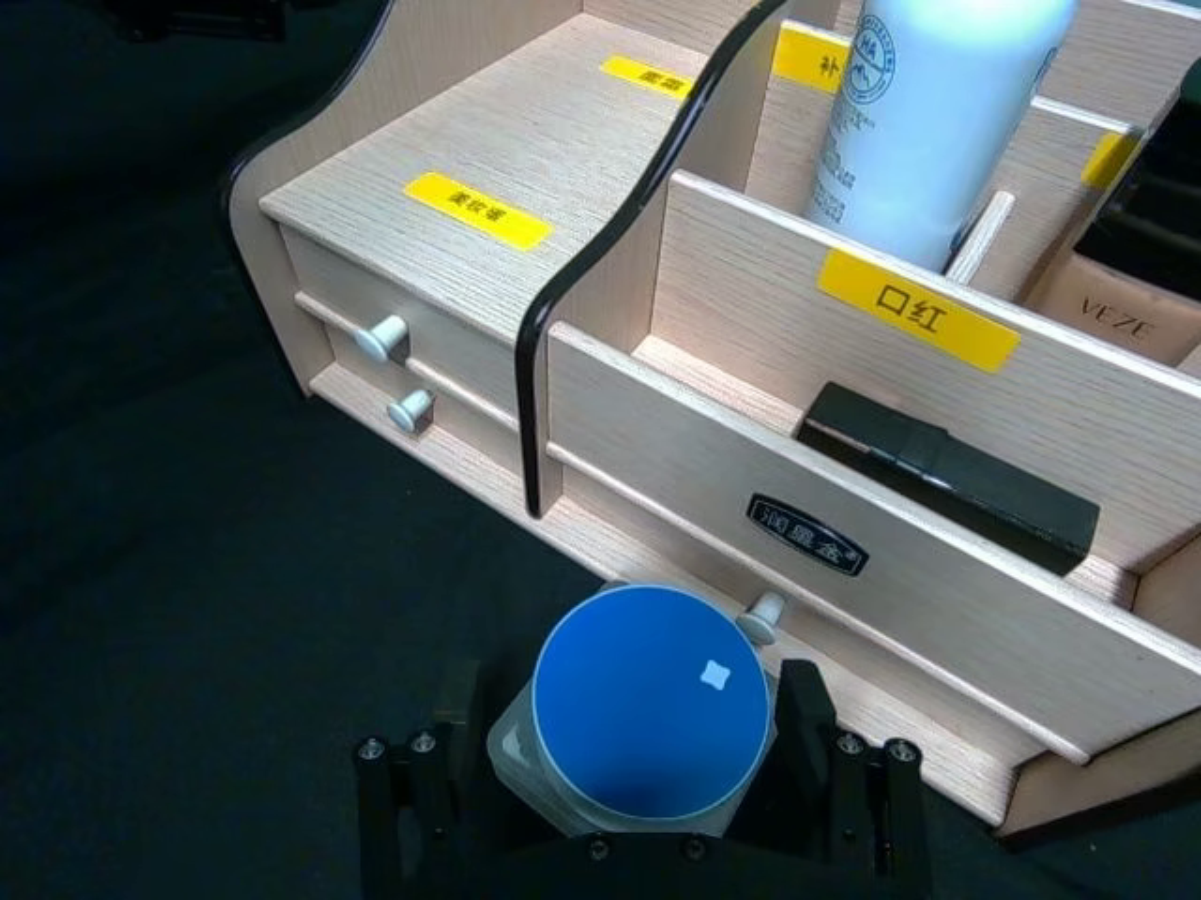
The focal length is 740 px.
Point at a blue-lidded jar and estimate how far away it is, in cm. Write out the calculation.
Position in the image: (653, 685)
Edges: (537, 656), (748, 786)
Span in the image = √((748 - 537)² + (786 - 656)²) = 248 px
Physical span ≈ 5.3 cm
Distance from the camera = focal length × physical span / span in the image = 740 × 5.3 / 248 = 15.8 cm
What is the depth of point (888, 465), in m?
0.196
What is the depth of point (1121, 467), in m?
0.179
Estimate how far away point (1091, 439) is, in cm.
17.8
